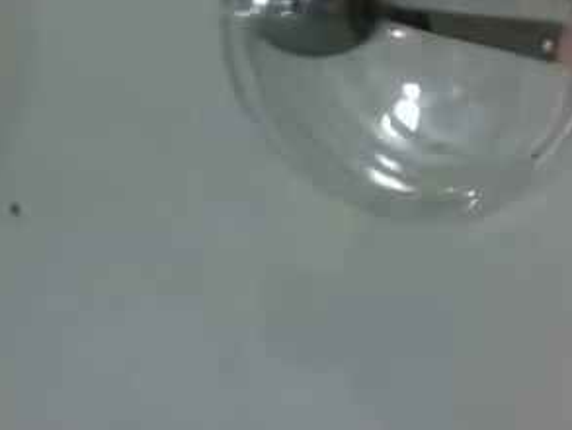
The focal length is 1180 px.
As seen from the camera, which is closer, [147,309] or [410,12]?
[410,12]

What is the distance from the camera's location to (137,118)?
317 millimetres

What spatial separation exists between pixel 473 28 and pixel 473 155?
2.7 centimetres

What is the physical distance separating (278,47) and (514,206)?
0.067 m

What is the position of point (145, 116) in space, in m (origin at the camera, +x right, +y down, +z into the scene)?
(-0.038, -0.026, 0.315)

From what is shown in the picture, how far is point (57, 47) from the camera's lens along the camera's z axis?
0.330 meters

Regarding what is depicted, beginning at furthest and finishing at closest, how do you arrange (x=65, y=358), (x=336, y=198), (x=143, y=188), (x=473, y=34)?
(x=65, y=358) > (x=143, y=188) > (x=336, y=198) > (x=473, y=34)

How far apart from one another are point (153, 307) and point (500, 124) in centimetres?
12.1

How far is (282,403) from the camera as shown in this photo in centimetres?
31.0

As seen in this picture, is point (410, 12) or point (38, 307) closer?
point (410, 12)

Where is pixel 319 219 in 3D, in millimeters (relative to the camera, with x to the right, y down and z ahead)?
(8, 1, 289)

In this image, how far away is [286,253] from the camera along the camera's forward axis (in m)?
0.297

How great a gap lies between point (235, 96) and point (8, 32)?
8.5cm

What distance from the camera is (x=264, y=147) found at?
0.293 m

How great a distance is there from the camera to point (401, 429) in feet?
0.947

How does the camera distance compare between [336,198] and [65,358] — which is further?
[65,358]

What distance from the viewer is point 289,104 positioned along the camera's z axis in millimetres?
286

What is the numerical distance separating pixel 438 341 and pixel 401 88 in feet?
0.192

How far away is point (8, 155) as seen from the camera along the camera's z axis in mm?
353

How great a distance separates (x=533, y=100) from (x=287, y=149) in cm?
6.5

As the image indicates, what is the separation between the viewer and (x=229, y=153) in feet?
0.987

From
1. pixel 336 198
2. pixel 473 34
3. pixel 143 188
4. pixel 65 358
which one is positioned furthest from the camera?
pixel 65 358

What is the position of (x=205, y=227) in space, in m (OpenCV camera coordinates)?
(-0.021, 0.003, 0.311)
